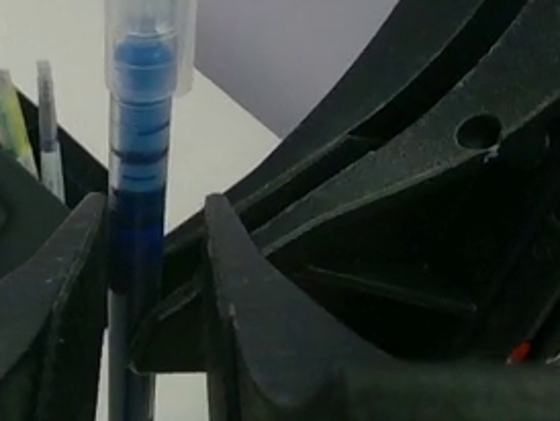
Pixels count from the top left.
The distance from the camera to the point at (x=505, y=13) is 18.0 cm.
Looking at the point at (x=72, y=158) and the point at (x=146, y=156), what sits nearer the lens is the point at (x=146, y=156).
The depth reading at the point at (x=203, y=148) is 74.2 cm.
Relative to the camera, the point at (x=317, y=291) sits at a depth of 16.7 cm.
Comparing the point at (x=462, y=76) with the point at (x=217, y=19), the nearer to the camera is the point at (x=462, y=76).
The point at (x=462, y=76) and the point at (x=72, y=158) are 36.3 cm apart.
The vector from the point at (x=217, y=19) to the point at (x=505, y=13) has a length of 69.2 cm.
